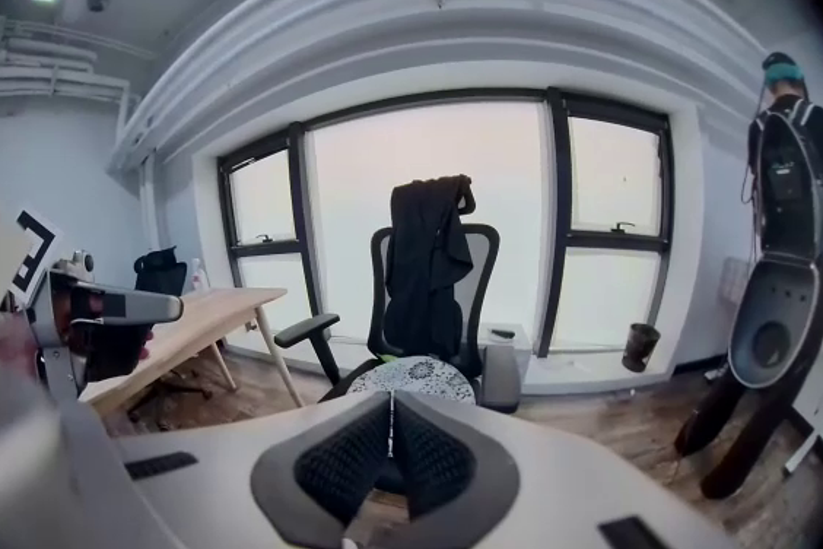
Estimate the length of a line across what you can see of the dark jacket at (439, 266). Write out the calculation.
Actual size ≈ 31.9 cm
Endpoints: (388, 262), (470, 269)
Apparent size = √((470 − 388)² + (269 − 262)²) = 82 px
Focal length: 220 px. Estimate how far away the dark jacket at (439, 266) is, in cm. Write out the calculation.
Depth = focal length × actual size ÷ apparent size = 220 × 31.9 ÷ 82 = 85.6 cm
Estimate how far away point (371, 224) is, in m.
1.455
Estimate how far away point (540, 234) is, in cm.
115.9
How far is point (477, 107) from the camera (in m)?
1.062
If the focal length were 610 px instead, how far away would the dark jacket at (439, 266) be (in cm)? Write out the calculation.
Depth = focal length × actual size ÷ apparent size = 610 × 31.9 ÷ 82 = 237.3 cm
